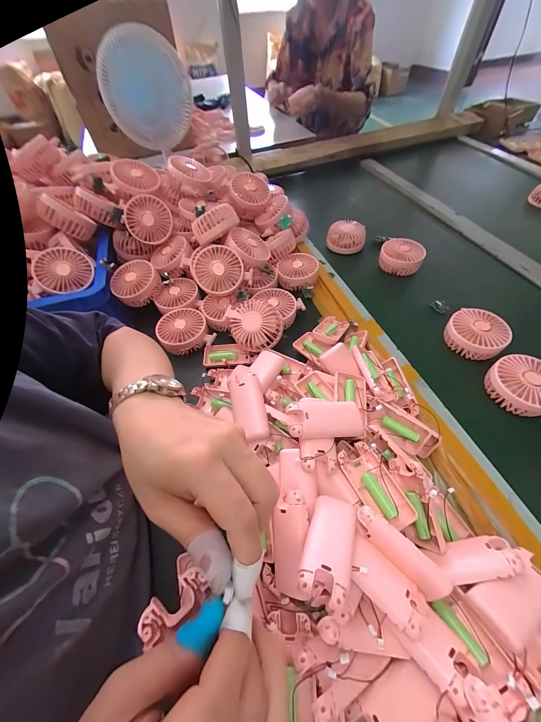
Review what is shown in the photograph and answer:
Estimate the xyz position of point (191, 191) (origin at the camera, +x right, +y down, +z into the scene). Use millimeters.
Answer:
(-163, -349, 561)

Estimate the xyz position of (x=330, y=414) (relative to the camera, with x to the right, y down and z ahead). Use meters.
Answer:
(0.074, 0.066, 0.333)

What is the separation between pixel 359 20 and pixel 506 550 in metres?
1.534

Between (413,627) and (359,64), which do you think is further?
(359,64)

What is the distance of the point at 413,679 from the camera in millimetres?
239

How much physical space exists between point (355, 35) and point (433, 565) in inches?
57.64

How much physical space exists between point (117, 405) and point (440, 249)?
0.800m

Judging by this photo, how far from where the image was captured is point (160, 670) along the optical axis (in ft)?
0.434

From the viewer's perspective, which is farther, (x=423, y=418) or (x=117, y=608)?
(x=423, y=418)

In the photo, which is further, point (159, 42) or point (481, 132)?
point (481, 132)

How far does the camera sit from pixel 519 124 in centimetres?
98.8

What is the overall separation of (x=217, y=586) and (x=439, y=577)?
227mm

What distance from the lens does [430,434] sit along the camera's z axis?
35.2cm

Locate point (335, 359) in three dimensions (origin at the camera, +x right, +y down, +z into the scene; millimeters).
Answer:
(102, -3, 424)

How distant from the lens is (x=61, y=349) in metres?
0.271

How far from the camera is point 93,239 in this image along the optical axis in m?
0.579

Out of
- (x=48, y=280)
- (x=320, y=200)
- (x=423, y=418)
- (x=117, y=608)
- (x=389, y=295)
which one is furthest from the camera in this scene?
(x=320, y=200)

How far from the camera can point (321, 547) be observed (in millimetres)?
265

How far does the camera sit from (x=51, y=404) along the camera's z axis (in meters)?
0.238

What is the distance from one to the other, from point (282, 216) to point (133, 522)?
1.935 ft

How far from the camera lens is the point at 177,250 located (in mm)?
544

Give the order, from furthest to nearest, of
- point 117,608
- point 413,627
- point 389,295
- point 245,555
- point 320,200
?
point 320,200 > point 389,295 > point 117,608 > point 413,627 > point 245,555

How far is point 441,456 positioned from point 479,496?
0.057 meters
